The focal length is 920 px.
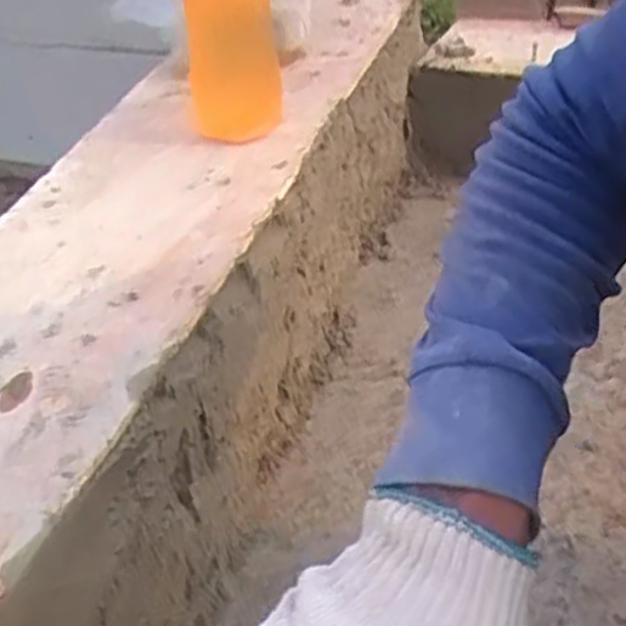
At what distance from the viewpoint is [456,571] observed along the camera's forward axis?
0.347 m

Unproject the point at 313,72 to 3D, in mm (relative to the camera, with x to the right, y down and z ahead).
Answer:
(0, -230, 887)

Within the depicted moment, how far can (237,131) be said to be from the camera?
2.587 feet

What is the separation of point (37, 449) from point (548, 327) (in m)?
0.284

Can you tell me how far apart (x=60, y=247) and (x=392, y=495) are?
1.258 ft

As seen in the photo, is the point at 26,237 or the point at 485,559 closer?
the point at 485,559

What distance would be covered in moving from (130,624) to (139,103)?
47.7 cm

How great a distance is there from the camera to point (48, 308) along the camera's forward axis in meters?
0.610

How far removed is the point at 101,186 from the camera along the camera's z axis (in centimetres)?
74.6

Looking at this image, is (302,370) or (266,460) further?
(302,370)

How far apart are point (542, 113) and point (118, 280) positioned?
1.041 feet

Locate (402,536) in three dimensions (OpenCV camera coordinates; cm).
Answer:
(3.5, 8.8, 36.2)

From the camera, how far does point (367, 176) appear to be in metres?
0.981

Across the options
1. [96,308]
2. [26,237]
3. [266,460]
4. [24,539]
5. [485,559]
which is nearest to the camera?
[485,559]

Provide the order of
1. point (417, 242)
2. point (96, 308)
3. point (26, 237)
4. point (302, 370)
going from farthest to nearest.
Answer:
point (417, 242) > point (302, 370) > point (26, 237) > point (96, 308)

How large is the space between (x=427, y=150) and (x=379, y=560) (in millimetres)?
794

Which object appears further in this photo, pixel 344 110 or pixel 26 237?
pixel 344 110

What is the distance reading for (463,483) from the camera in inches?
14.50

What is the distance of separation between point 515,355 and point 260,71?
0.460 meters

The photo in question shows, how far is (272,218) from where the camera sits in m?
0.695

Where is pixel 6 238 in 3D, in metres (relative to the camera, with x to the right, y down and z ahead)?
(-0.228, -0.055, 0.681)

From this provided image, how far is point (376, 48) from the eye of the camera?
938mm

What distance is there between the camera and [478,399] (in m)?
0.384
